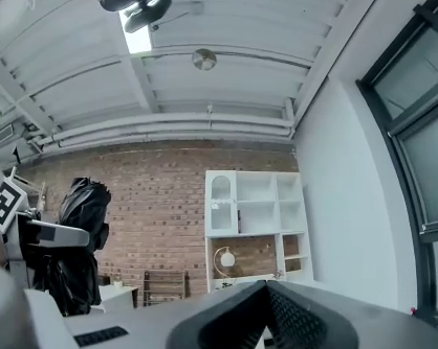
1. Which lies at a shorter distance from the camera: the point at column 295, row 128 or the point at column 307, row 258?
Options: the point at column 307, row 258 | the point at column 295, row 128
the point at column 307, row 258
2. Quick one: the point at column 279, row 96 or the point at column 197, row 291, which is farther out from the camera?
Options: the point at column 279, row 96 | the point at column 197, row 291
the point at column 279, row 96
3. How far away from the viewer does the point at column 131, row 222 sit?
Options: 2 ft | 6 ft | 3 ft | 1 ft
6 ft
4. How far does the camera sit from the point at column 244, row 229?
Options: 10 ft | 38 ft | 20 ft | 5 ft
5 ft
5. what is distance of the point at column 331, row 218 to the camera
Options: 4 ft | 2 ft
4 ft
